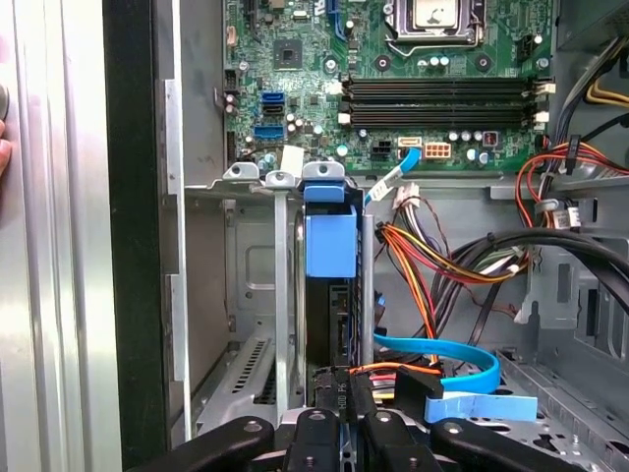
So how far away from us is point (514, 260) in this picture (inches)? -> 11.3 inches
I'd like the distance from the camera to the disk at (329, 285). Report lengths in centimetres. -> 17.0 centimetres
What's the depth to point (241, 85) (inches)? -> 11.8 inches
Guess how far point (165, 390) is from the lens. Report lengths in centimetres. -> 15.6 centimetres
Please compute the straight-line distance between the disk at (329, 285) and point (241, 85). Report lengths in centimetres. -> 20.1 centimetres
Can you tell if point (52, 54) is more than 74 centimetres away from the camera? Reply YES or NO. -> NO
